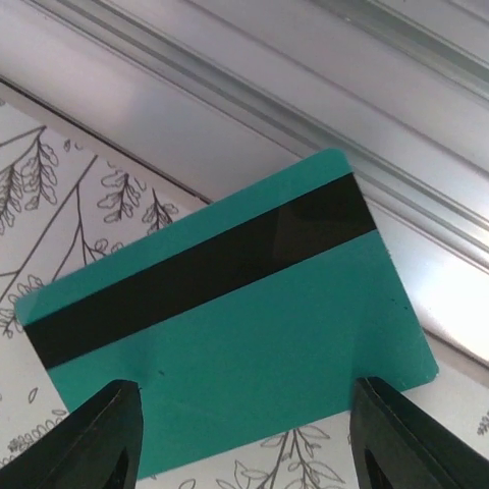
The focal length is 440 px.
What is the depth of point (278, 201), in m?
0.09
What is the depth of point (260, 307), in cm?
9.2
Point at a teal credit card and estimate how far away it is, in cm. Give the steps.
Location: (245, 310)
Edges: (65, 403), (390, 259)
Size in pixels = √((390 - 65)² + (403 - 259)²) = 355 px
Actual size ≈ 8.2 cm
Depth = focal length · actual size / size in pixels = 440 · 8.2 / 355 = 10.2 cm
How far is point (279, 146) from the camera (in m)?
0.10
